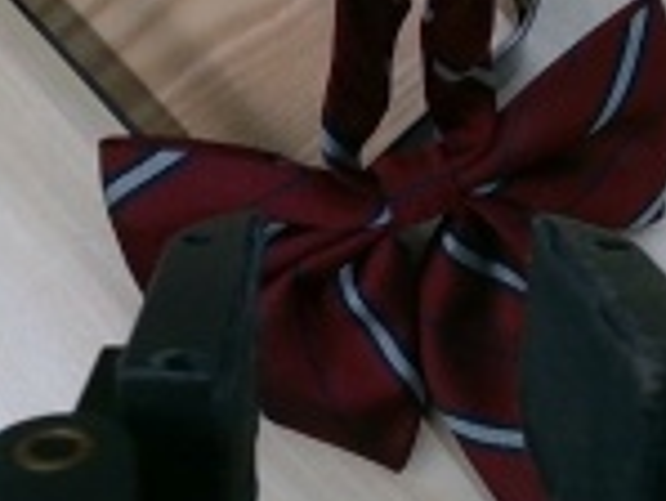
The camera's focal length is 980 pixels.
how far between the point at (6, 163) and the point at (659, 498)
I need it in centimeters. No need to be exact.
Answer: 23 cm
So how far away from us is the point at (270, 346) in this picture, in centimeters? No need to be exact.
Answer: 22 cm
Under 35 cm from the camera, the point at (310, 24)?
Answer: yes
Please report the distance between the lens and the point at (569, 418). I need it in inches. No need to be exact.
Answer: 4 in
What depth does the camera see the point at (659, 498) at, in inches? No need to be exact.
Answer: 3 in
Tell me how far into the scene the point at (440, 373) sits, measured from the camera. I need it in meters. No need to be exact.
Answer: 0.23 m
